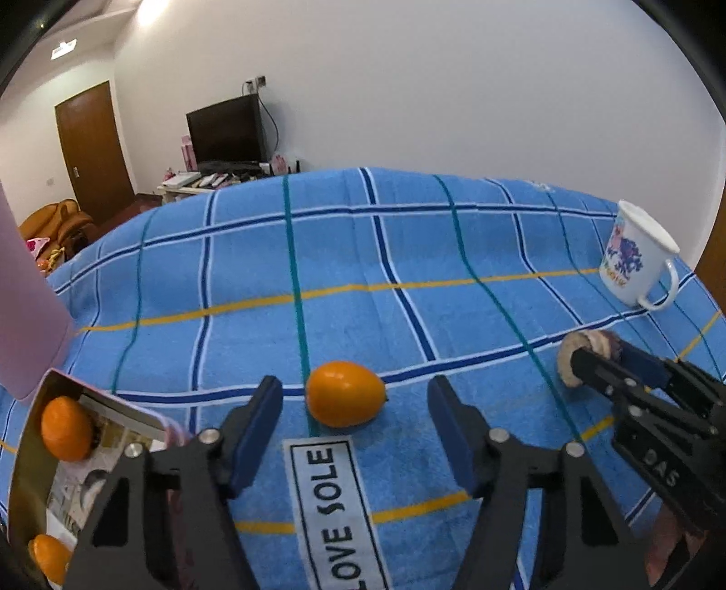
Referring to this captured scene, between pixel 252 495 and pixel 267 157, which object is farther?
pixel 267 157

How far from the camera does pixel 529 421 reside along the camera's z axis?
13.4 centimetres

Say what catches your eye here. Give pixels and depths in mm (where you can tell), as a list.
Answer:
- orange oval fruit (345, 394): 128 mm
- white printed mug (640, 259)
- blue checked cloth (409, 282): 222 mm
- open box (27, 454)
- cloth label (336, 513): 107 mm

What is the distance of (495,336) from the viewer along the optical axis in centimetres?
18.1

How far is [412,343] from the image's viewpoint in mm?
177

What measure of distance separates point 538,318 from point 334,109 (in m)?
1.388

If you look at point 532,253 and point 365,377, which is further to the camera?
point 532,253

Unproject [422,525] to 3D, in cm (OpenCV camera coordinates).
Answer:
(3.2, 10.3, 10.1)

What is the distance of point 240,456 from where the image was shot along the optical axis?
2.74 inches

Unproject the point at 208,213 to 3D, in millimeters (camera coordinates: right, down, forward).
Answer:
(-139, -92, 227)

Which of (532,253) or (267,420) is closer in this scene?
(267,420)

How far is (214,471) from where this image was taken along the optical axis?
2.44 inches

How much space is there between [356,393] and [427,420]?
0.152 feet

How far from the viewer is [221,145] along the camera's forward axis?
4.666 ft

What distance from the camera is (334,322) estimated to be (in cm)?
19.5

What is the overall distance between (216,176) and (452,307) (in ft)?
6.123

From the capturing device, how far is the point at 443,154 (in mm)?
1042

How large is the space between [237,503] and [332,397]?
3.08 inches
